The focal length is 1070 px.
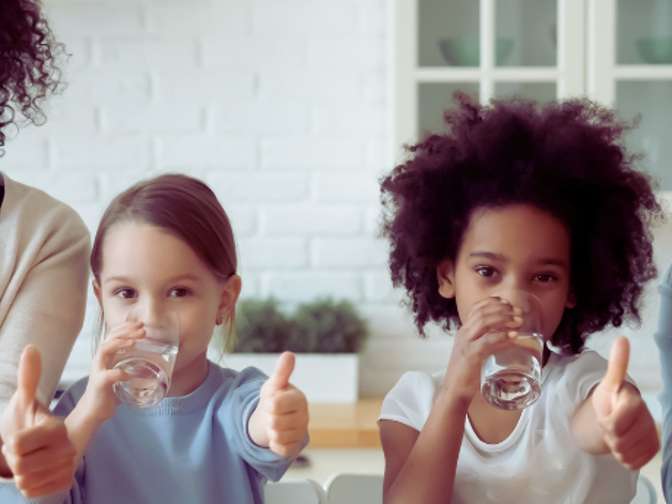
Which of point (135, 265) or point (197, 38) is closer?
point (135, 265)

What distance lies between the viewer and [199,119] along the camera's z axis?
3.31 meters

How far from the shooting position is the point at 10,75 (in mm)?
1604

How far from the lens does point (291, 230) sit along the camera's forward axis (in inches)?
130

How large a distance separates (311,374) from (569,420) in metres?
1.64

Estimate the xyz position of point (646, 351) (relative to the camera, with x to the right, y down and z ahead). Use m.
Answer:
(0.94, 0.30, 3.23)

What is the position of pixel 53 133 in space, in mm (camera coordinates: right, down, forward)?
(-868, -364, 3324)

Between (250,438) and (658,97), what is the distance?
204 centimetres

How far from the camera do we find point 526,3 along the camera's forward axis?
9.90 ft

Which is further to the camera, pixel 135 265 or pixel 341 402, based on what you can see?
pixel 341 402

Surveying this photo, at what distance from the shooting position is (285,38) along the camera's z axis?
3301 mm

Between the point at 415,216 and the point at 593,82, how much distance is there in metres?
1.61

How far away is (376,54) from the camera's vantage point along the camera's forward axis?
10.8 feet

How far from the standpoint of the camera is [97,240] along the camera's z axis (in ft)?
4.88

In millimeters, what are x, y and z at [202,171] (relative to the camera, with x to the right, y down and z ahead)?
(-409, -246, 3302)

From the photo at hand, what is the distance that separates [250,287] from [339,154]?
1.61 ft

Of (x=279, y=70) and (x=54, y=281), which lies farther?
(x=279, y=70)

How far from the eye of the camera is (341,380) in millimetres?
3011

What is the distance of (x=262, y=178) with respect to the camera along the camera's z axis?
3313mm

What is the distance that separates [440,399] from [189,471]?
378 mm

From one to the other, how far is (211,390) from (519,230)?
0.48 m
